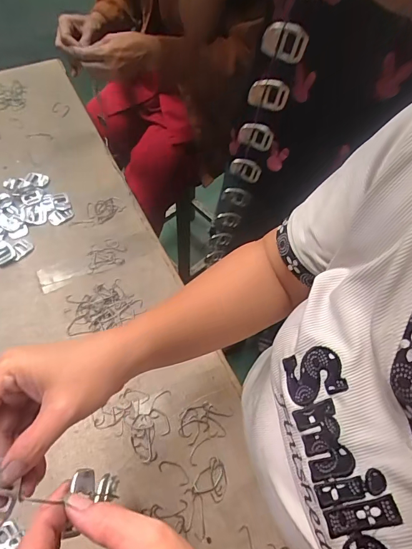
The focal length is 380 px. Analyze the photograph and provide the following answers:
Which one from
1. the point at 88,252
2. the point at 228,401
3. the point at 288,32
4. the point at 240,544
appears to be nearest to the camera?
the point at 288,32

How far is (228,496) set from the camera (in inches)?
16.94

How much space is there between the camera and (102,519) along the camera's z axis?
0.703 feet

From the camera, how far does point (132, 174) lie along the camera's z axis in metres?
0.851

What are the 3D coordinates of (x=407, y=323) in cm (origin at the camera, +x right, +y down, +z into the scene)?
(11.6, 2.8, 21.9)

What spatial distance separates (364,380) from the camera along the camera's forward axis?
247mm

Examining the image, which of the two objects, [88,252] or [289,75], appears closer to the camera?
[289,75]

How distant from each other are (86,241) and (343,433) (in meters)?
0.476

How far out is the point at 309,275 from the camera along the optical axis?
335mm

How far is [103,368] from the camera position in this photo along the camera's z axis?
0.855 feet

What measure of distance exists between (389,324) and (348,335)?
4.0cm

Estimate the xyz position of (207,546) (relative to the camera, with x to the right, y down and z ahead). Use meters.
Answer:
(0.002, 0.289, 0.405)

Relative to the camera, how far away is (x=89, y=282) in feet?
1.860

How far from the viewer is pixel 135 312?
549 millimetres

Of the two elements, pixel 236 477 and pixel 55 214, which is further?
pixel 55 214

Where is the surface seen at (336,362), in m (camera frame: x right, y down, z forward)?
(0.090, 0.061, 0.261)

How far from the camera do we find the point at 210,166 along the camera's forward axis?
2.763 ft

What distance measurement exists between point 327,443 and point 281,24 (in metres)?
0.334

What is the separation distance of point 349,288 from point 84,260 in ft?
1.408

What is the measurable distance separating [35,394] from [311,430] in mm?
190

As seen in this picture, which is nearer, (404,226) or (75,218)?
(404,226)

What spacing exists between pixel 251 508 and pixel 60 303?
364 millimetres

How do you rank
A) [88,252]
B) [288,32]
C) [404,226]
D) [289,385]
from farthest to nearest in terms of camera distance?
[88,252]
[288,32]
[289,385]
[404,226]
